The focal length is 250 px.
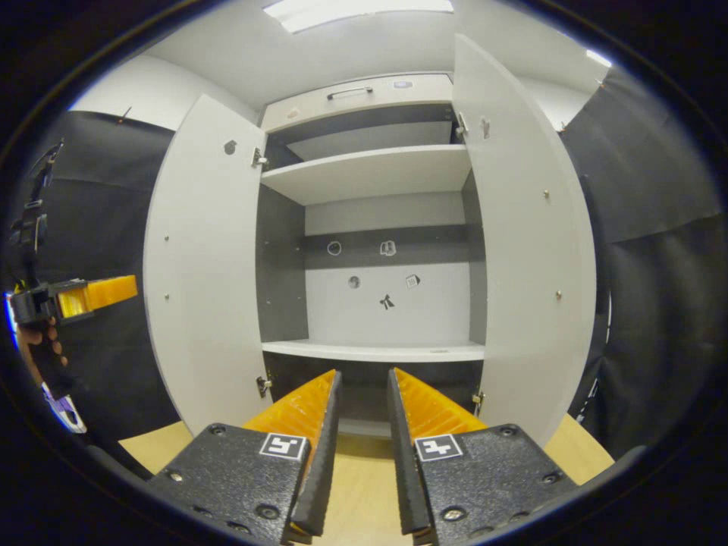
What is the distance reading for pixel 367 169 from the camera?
0.50 m

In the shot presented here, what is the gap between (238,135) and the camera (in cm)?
40.7

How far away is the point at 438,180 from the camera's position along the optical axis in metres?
0.56

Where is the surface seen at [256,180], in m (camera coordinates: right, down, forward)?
(-0.250, -0.245, 0.492)

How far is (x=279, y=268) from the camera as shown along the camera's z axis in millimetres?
616

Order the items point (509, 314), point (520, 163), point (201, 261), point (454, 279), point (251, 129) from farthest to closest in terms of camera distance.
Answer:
point (454, 279)
point (251, 129)
point (201, 261)
point (509, 314)
point (520, 163)

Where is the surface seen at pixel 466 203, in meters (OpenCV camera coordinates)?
(0.270, -0.209, 0.577)

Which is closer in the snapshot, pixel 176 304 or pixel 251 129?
pixel 176 304

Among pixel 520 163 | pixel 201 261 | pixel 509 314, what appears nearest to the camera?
pixel 520 163

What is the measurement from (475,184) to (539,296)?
0.36m

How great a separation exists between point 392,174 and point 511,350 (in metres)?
0.48

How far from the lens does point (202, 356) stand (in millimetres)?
337

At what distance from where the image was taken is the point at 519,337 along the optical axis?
24.4cm

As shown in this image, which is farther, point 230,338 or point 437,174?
point 437,174

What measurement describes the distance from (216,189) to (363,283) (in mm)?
493

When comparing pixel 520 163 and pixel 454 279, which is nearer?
pixel 520 163

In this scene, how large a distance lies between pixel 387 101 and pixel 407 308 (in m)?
0.62

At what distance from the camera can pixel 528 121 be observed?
5.74 inches

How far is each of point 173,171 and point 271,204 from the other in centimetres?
30.8

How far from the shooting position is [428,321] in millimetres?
677

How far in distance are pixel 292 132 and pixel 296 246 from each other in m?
0.38

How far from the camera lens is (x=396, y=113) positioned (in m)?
0.46

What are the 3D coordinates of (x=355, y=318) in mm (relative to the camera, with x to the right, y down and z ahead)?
(-27, 156, 730)
